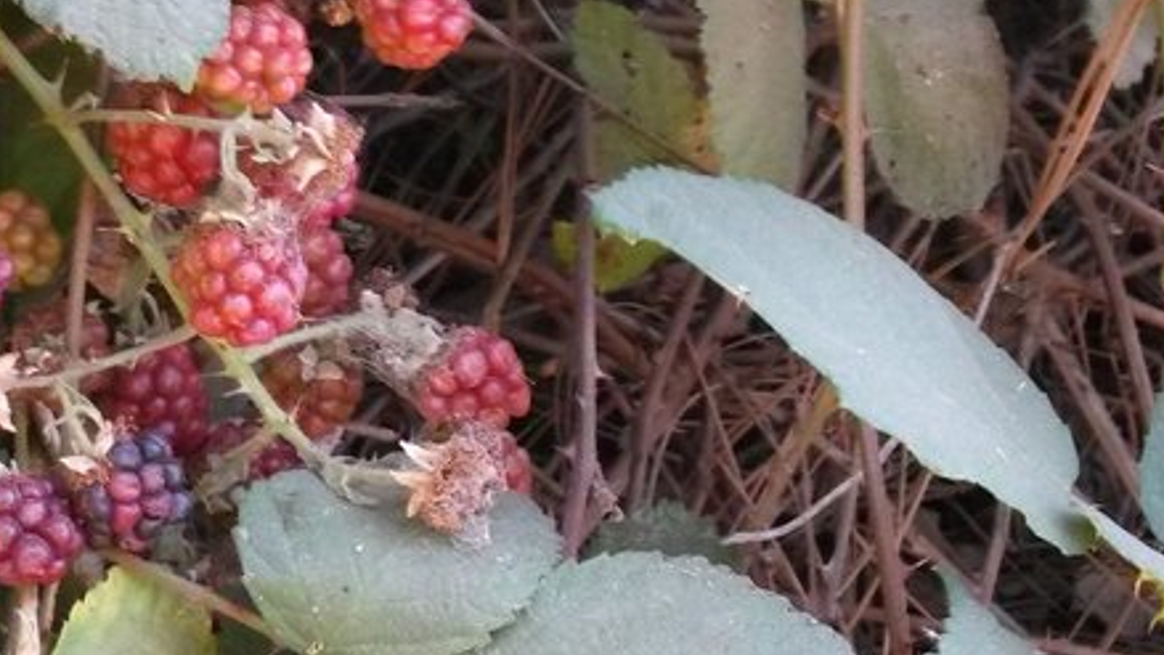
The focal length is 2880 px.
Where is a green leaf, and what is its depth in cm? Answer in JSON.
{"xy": [865, 335], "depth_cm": 33.2}
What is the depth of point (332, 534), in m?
0.328
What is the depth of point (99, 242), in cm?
35.4
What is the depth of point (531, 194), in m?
0.439
